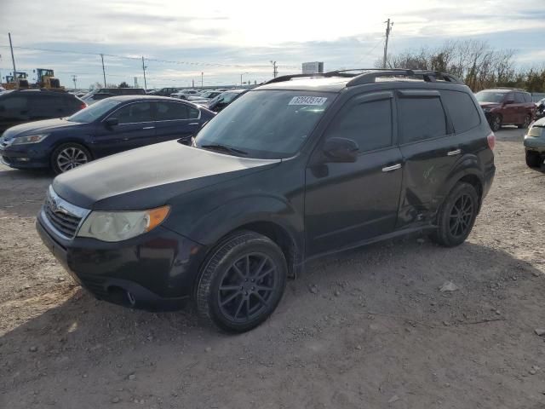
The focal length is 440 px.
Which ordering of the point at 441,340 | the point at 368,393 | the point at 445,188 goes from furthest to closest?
the point at 445,188, the point at 441,340, the point at 368,393

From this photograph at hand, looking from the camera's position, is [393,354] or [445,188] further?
[445,188]

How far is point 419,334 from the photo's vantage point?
323cm

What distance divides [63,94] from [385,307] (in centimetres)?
1040

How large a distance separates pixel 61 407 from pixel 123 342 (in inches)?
26.0

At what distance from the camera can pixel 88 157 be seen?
8.26m

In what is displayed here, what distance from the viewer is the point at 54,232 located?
3.05 meters

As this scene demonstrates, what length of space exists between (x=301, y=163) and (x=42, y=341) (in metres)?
2.21

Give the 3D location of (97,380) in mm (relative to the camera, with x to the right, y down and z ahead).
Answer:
(-1072, 1077, 2703)

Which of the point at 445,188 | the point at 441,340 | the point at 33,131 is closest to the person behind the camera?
the point at 441,340

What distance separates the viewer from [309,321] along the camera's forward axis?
3381mm

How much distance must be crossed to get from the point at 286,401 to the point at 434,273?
2293mm

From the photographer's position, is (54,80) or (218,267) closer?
(218,267)

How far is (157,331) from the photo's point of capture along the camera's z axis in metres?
3.22

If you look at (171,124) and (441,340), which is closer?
(441,340)

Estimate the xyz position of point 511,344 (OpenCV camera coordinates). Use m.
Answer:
(1.69, 0.99, 3.12)

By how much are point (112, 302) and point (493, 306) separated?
2981 mm

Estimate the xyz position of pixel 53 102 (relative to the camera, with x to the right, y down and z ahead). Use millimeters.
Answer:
(-5508, -2556, 11086)

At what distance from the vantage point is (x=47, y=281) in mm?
3895

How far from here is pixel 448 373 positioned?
9.16 ft

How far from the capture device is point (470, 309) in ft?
11.8

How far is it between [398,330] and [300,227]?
1053 mm

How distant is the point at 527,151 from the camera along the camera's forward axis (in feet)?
30.8
